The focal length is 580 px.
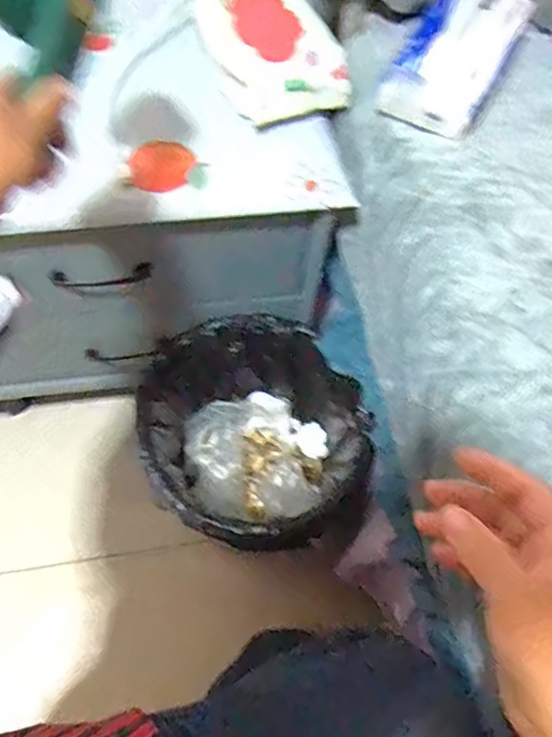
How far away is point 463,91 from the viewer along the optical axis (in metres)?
0.526

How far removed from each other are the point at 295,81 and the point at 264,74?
0.130 feet

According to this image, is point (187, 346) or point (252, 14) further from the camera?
point (187, 346)

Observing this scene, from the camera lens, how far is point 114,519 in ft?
2.945

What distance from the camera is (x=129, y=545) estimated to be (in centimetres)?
88.5

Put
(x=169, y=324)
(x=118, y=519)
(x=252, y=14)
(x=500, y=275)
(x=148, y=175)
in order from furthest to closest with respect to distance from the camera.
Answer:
(x=118, y=519) > (x=169, y=324) > (x=252, y=14) > (x=148, y=175) > (x=500, y=275)

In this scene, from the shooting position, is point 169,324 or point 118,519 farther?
point 118,519

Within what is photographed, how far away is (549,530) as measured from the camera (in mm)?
275

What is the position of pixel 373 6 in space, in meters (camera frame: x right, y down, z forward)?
(0.104, -0.389, 0.631)

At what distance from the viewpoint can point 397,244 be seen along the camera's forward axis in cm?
54.1

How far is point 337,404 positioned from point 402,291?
28.4 cm

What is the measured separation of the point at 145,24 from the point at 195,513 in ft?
1.754

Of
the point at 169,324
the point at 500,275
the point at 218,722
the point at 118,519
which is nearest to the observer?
the point at 218,722

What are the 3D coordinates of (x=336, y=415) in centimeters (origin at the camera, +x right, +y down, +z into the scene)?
(8.1, 6.3, 79.0)

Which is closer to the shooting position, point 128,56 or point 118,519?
point 128,56

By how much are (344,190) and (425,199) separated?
9.0 cm

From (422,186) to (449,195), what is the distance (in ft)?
0.084

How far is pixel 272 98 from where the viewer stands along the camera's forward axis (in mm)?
589

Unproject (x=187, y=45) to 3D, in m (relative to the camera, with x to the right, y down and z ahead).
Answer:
(-0.103, -0.374, 0.676)

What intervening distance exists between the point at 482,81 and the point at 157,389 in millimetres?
509

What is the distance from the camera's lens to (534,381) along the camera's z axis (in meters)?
0.446

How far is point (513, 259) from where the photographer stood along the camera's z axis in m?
0.484

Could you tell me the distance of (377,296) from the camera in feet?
1.878
